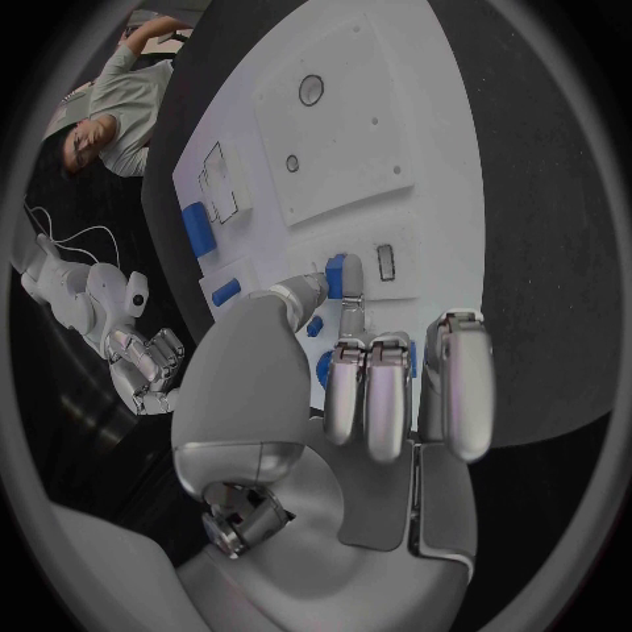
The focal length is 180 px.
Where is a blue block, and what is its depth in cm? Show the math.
Position in the image: (196, 220)
Endpoints: (191, 205), (206, 252)
Span in the image = √((206 − 191)² + (252 − 205)²) = 49 px
Real span ≈ 5.7 cm
Distance from the camera = focal length × real span / span in the image = 180 × 5.7 / 49 = 20.9 cm
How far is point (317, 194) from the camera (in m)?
0.132
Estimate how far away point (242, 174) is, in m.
0.160
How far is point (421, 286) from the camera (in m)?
0.131
